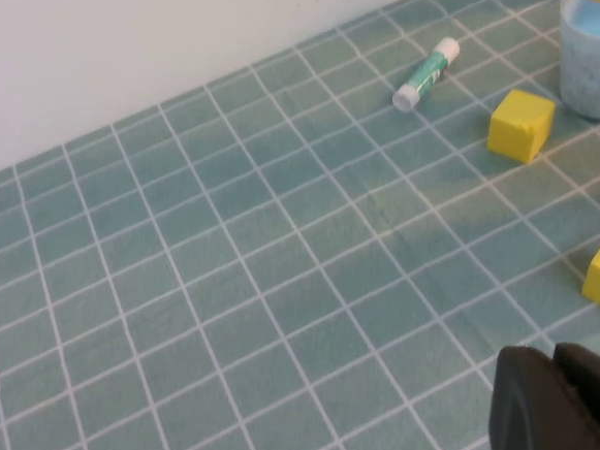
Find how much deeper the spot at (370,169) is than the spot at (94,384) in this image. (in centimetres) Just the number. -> 7.9
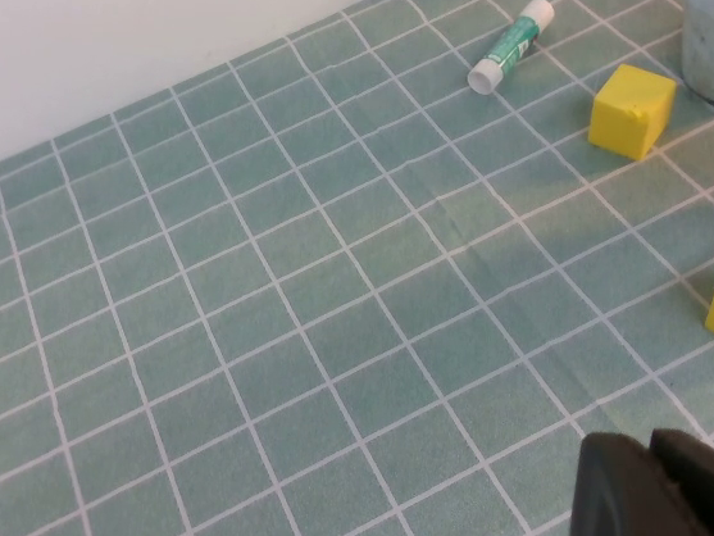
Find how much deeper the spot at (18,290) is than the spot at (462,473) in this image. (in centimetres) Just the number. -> 12.5
